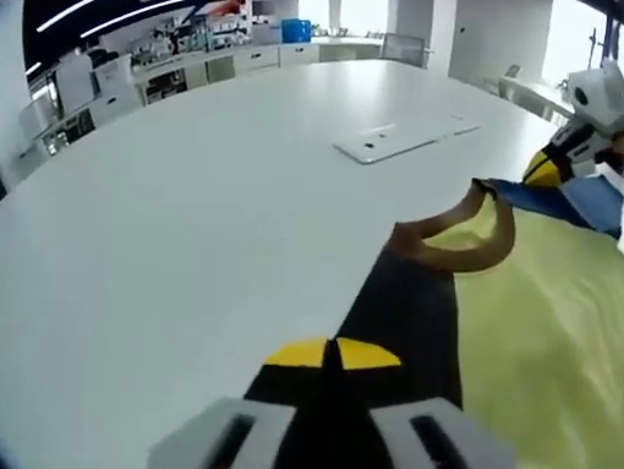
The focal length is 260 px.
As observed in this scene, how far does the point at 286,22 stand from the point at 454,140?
245.6 centimetres

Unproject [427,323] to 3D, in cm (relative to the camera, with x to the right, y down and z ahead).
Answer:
(6.0, 4.7, 11.9)

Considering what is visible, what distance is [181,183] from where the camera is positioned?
239 millimetres

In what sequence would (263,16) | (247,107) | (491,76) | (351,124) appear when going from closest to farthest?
(351,124)
(247,107)
(491,76)
(263,16)

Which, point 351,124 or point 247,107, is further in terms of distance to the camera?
point 247,107

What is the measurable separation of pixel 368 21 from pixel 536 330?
5.844 m

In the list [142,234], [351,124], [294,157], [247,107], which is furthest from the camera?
[247,107]

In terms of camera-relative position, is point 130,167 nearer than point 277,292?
No

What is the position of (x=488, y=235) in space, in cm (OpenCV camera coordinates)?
(13.7, 0.1, 16.7)

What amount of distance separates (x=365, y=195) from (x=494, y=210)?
0.121m

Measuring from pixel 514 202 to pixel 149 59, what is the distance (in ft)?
19.422

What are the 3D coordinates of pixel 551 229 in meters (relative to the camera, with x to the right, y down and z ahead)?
(0.232, -0.004, 0.170)

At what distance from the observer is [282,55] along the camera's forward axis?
1792mm

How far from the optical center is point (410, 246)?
16.4 centimetres

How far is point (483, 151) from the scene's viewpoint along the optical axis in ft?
0.935

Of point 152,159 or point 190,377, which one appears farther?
point 152,159

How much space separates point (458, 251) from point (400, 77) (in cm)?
62.6

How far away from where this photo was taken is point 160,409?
98 mm

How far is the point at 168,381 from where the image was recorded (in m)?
0.110

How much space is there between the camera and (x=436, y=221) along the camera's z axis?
0.181 m

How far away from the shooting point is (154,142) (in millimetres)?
325

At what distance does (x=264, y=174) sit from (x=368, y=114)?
0.212 m

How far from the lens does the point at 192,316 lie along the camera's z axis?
140 millimetres
